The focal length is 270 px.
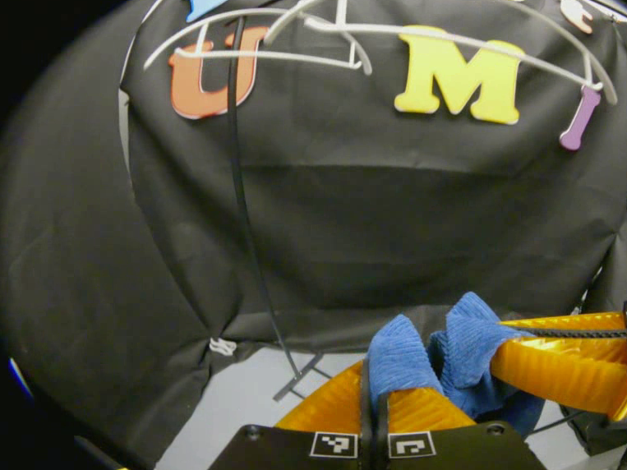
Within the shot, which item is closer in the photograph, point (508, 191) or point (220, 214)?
point (508, 191)

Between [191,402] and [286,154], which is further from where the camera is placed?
[191,402]

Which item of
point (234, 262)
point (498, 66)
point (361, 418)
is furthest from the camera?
point (234, 262)

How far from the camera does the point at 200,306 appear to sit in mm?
906

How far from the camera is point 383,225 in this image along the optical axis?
67.5 cm

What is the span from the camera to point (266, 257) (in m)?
0.782

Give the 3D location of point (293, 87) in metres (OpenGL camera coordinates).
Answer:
(-0.070, 0.396, -0.537)

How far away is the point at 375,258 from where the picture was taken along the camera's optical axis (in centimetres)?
73.5

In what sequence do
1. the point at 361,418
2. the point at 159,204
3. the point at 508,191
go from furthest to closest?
1. the point at 159,204
2. the point at 508,191
3. the point at 361,418

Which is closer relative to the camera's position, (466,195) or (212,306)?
(466,195)

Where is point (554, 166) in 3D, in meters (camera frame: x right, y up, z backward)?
(0.616, 0.229, -0.454)

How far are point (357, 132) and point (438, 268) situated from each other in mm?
511

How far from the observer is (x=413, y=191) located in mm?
612

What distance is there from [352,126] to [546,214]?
608 mm

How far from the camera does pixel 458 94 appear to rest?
467 mm

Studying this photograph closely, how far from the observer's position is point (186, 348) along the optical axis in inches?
35.25

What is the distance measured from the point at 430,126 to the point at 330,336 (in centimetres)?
86.1

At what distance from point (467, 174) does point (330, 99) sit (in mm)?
399

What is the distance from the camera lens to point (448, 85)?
1.516 feet

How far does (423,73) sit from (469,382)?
653 mm

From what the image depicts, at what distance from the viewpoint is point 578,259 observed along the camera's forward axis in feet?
1.718

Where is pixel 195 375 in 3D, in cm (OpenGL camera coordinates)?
(-53.6, -63.4, -87.2)

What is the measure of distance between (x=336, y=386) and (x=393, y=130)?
60.2 cm
